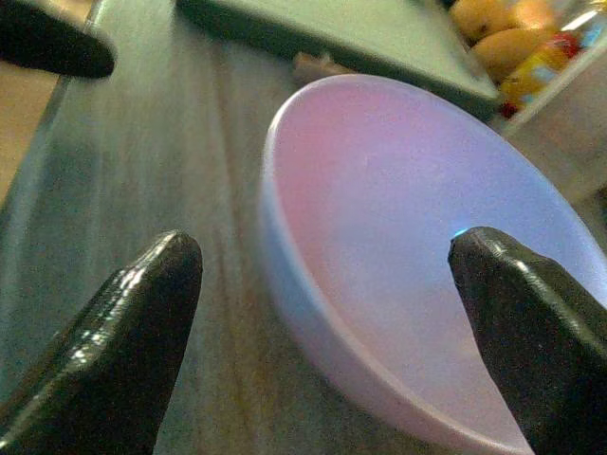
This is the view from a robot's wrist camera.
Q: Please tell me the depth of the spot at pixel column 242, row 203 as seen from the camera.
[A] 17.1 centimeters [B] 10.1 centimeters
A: A
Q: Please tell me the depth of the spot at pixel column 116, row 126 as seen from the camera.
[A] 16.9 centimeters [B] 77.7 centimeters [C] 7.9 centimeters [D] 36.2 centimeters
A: A
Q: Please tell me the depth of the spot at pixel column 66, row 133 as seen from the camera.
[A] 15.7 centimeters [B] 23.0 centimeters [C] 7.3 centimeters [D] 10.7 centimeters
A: A
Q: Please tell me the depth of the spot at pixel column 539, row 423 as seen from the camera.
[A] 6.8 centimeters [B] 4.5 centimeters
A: A
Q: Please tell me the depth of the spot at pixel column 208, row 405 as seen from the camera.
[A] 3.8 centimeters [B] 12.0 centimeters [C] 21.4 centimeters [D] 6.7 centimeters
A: B
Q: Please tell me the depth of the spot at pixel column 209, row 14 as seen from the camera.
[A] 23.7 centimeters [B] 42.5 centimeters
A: A
